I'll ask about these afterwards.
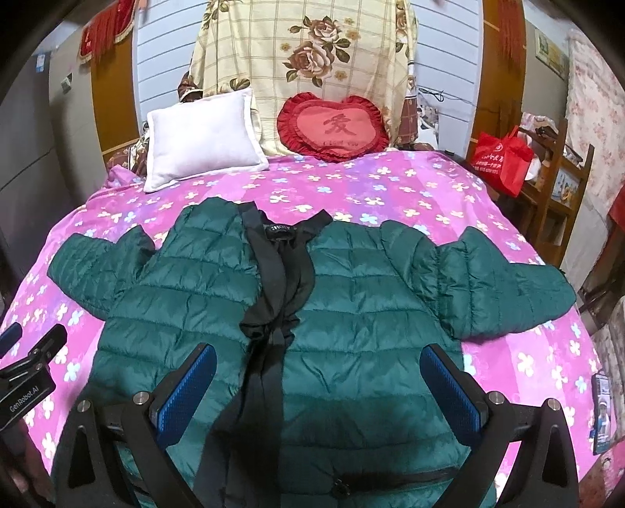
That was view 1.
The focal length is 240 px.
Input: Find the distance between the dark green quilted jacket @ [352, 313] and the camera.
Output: 274 millimetres
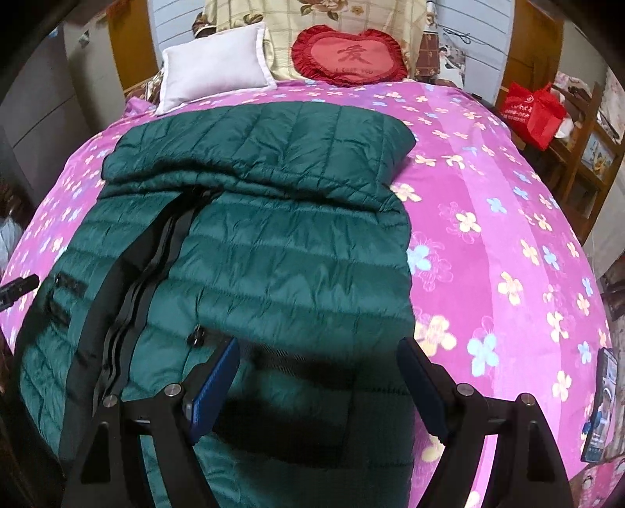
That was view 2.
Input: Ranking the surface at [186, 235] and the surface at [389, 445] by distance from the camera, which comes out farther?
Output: The surface at [186, 235]
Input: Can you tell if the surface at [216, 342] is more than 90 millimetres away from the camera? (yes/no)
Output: Yes
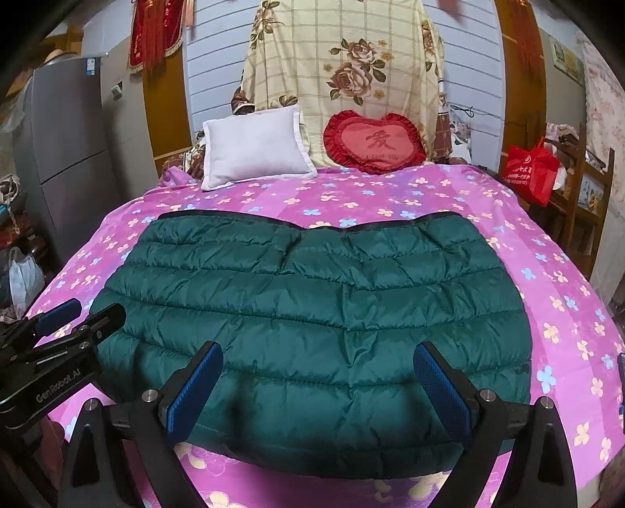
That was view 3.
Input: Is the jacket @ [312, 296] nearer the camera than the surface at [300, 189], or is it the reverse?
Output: The jacket @ [312, 296]
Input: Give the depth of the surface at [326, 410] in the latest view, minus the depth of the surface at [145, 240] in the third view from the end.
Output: -201 millimetres
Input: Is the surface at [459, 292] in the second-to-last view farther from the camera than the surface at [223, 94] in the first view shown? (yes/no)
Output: No
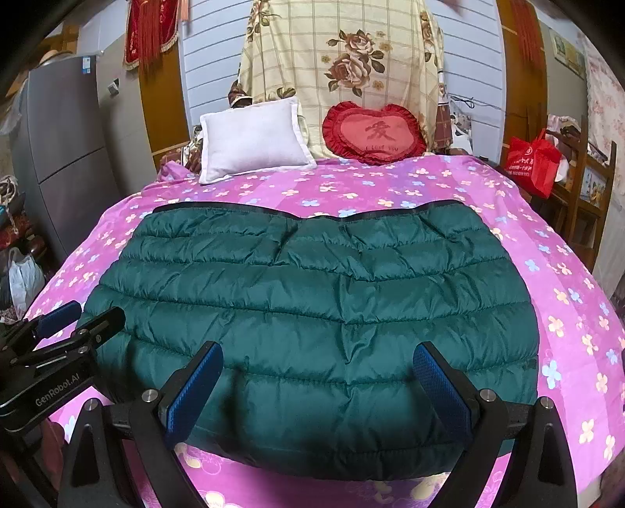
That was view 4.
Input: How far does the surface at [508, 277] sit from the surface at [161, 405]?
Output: 247 millimetres
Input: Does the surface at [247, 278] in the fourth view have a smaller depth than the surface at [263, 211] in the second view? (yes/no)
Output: Yes
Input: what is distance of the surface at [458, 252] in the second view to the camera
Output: 226 millimetres
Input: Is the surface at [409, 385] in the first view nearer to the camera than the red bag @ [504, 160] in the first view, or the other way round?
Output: The surface at [409, 385] in the first view
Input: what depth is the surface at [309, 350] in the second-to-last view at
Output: 152 millimetres
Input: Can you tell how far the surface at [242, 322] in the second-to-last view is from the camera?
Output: 163 millimetres
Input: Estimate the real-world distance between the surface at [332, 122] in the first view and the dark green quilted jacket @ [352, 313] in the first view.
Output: 877 millimetres
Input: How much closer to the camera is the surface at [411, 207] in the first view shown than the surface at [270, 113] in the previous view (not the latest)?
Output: 307 millimetres
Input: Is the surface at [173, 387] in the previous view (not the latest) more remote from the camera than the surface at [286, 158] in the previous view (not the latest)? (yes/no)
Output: No
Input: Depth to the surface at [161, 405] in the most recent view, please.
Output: 60 millimetres
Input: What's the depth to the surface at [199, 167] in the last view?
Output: 895 millimetres
